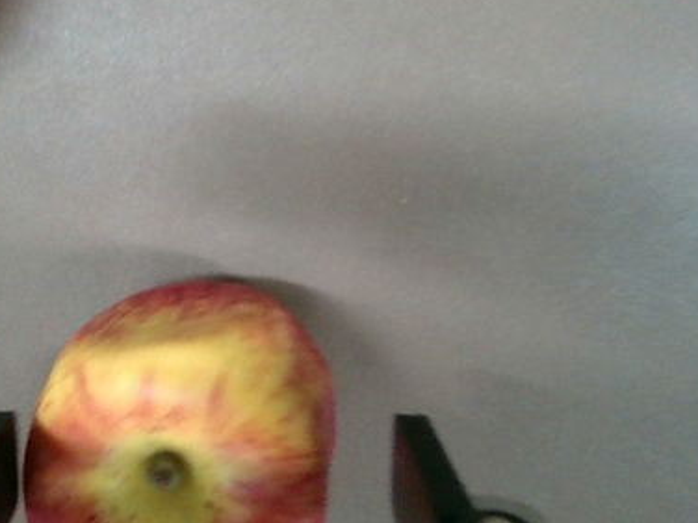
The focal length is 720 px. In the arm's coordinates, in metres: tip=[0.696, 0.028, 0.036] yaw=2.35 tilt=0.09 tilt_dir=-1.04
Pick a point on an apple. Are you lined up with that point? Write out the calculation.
Apple: at (179, 449)
Going straight down, the gripper lands at: (204, 461)
Gap right in the image ≈ -0.001 m
Gap up in the image ≈ 0.013 m
Image right, in the arm's axes = (cos(yaw), sin(yaw)) = (cos(2.35), sin(2.35)) = (-0.703, 0.711)
Image up, in the arm's axes = (-sin(yaw), cos(yaw)) = (-0.711, -0.703)
Move = gap right × image right + gap up × image up = -0.001 × (-0.703, 0.711) + 0.013 × (-0.711, -0.703) = (-0.009, -0.010) m
Target = tip + move = (0.696, 0.028) + (-0.009, -0.010) = (0.687, 0.018) m
Distance to move = √((-0.009)² + (-0.010)²) = 0.013 m
Lined up (within 0.02 m)? 0.013 < 0.02, so yes
